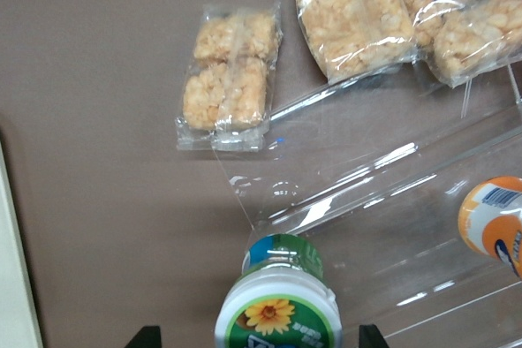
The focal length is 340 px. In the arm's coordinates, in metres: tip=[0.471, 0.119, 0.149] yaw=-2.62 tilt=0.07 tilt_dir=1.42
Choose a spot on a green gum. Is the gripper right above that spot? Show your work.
Green gum: pixel (278, 331)
Where the gripper would land: (263, 329)
Gap right in the image ≈ 0.008 m
Gap up in the image ≈ 0.006 m
Image right, in the arm's axes = (cos(yaw), sin(yaw)) = (cos(-2.62), sin(-2.62)) = (-0.867, -0.498)
Image up, in the arm's axes = (-sin(yaw), cos(yaw)) = (0.498, -0.867)
Move = gap right * image right + gap up * image up = 0.008 * (-0.867, -0.498) + 0.006 * (0.498, -0.867) = (-0.004, -0.009) m
Goal = tip + move = (0.471, 0.119) + (-0.004, -0.009) = (0.467, 0.110) m
Distance to move = sqrt((-0.004)^2 + (-0.009)^2) = 0.010 m
Lined up (within 0.02 m)? 0.010 < 0.02, so yes
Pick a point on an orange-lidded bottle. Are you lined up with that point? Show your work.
Orange-lidded bottle: pixel (518, 233)
Where the gripper would land: (263, 329)
Gap right in the image ≈ 0.118 m
Gap up in the image ≈ 0.041 m
Image right, in the arm's axes = (cos(yaw), sin(yaw)) = (cos(-2.62), sin(-2.62)) = (-0.867, -0.498)
Image up, in the arm's axes = (-sin(yaw), cos(yaw)) = (0.498, -0.867)
Move = gap right * image right + gap up * image up = 0.118 * (-0.867, -0.498) + 0.041 * (0.498, -0.867) = (-0.082, -0.094) m
Goal = tip + move = (0.471, 0.119) + (-0.082, -0.094) = (0.389, 0.025) m
Distance to move = sqrt((-0.082)^2 + (-0.094)^2) = 0.125 m
Lined up (within 0.02 m)? 0.125 >= 0.02, so no
